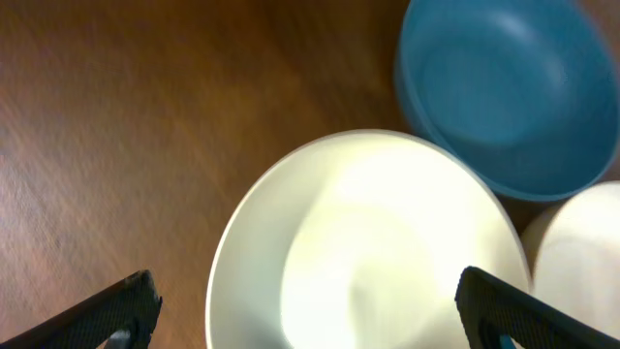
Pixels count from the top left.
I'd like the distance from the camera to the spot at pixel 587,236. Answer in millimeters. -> The depth is 282 millimeters.
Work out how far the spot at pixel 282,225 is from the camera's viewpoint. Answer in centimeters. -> Maybe 21.6 centimeters.
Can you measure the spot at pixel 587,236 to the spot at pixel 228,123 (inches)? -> ~13.0 inches
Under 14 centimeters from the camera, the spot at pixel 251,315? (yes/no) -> No
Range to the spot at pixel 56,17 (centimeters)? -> Close to 22.1 centimeters.
